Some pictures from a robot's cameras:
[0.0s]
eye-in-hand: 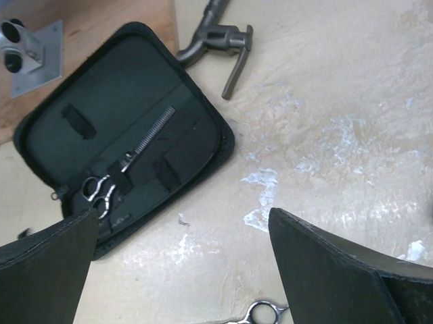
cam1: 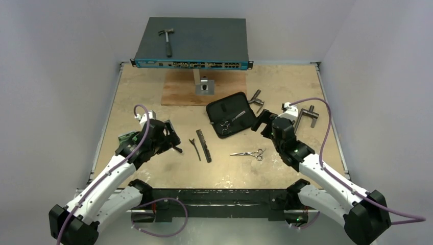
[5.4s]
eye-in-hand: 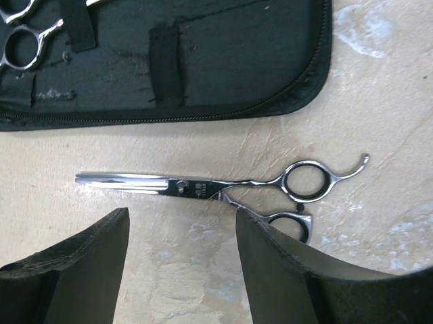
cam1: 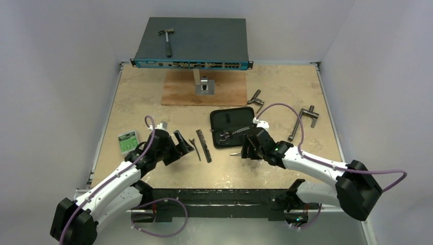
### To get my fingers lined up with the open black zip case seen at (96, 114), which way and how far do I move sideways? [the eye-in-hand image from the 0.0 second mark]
Probably 9.8cm to the left.

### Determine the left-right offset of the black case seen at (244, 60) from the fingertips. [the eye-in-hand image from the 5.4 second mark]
It's 3.1cm to the right.

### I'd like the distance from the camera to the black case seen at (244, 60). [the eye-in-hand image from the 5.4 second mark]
It's about 14.4cm away.

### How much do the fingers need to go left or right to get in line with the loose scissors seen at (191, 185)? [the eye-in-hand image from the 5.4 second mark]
Maybe 0.5cm to the right.

